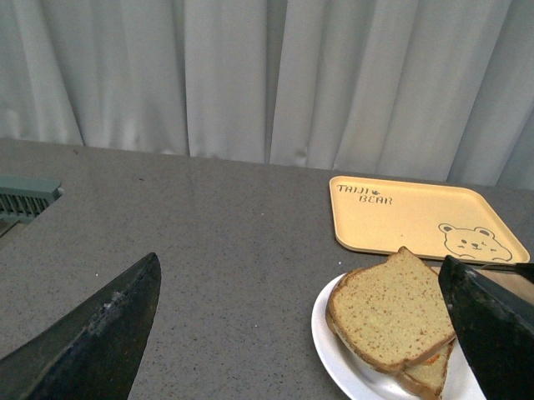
Prompt: Quick check: fingertips to the plate at (360, 382), along the approach axis, how far, in centimeters?
Response: around 11.4 cm

Prompt: What lateral correction lines the TCP up with the plate at (360, 382), in centimeters?
Response: 8.2 cm right

Prompt: State the up/down offset of the plate at (360, 382) from the gripper's pointing line in the tool frame. Use centimeters.
Response: 24.6 cm down

